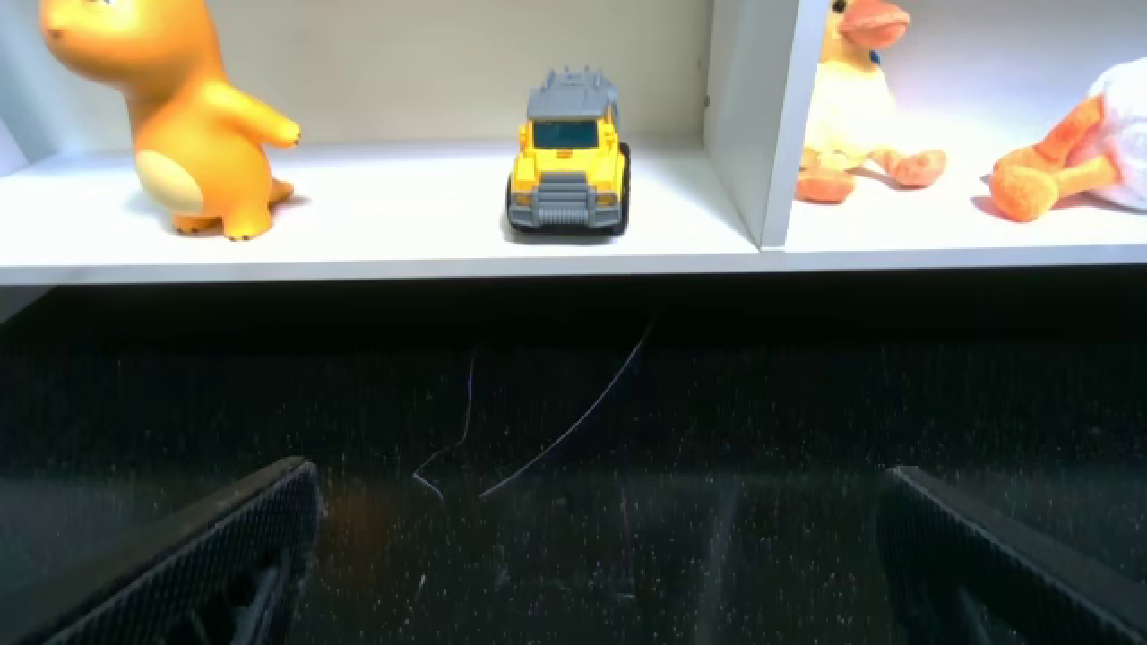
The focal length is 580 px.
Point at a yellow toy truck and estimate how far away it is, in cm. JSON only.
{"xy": [567, 190], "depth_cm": 28.5}
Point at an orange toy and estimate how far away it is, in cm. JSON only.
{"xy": [133, 43], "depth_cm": 26.1}
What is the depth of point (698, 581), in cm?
24.7
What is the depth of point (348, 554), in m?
0.262
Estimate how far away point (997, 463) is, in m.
0.294
